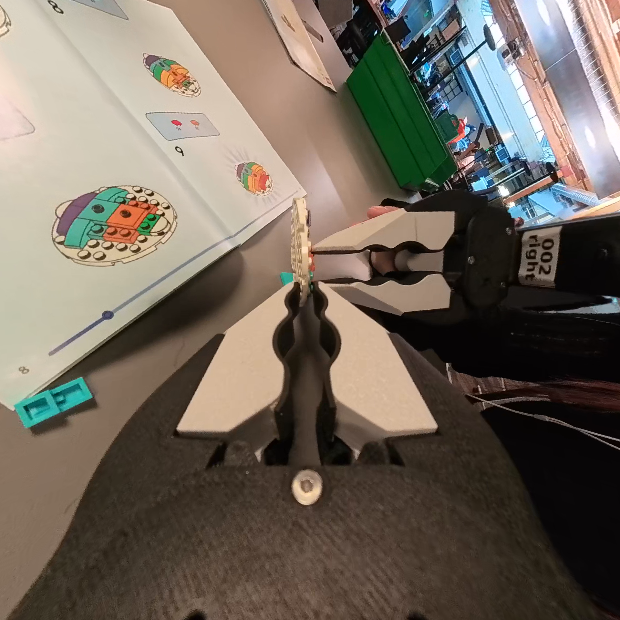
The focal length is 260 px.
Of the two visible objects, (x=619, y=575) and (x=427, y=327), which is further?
(x=427, y=327)

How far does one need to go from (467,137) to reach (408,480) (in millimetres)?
5707

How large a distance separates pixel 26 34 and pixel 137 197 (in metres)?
0.07

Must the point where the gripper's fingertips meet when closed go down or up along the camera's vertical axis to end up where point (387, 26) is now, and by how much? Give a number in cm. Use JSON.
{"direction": "up", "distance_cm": 374.5}

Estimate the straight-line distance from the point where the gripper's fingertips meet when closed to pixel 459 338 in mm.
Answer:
264

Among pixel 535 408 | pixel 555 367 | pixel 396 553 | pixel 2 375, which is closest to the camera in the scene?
pixel 396 553

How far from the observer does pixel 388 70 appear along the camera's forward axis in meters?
0.51

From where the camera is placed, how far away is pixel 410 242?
16.7cm

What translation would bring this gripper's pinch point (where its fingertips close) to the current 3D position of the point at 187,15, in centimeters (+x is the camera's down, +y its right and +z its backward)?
(-23.4, -10.4, -6.8)

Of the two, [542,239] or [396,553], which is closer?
[396,553]

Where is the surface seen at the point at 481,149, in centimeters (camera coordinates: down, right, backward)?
(-259.3, 276.5, -419.0)

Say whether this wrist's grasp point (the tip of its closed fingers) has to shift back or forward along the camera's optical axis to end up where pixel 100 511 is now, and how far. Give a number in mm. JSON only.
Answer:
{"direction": "back", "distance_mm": 102}

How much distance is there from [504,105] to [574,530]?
680.8 cm

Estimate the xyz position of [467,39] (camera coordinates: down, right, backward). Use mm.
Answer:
(-4573, 2660, -4404)

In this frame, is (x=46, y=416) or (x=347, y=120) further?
(x=347, y=120)

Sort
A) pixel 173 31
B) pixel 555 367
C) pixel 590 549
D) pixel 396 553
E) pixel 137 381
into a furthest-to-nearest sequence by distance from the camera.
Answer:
1. pixel 555 367
2. pixel 173 31
3. pixel 590 549
4. pixel 137 381
5. pixel 396 553

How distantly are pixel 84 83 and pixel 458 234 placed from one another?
216mm

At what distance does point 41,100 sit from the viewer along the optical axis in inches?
3.74

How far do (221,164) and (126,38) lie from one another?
0.09 meters

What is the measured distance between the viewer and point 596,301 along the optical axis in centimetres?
69.4

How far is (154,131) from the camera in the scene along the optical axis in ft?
0.49

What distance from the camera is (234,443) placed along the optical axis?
61 millimetres

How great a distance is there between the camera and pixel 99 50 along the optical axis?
0.14m

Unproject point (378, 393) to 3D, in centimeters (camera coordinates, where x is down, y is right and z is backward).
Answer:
(2.4, 1.9, -7.3)

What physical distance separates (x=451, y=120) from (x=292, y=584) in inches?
177.05

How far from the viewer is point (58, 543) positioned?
75 millimetres

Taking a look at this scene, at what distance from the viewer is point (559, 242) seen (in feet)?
0.54
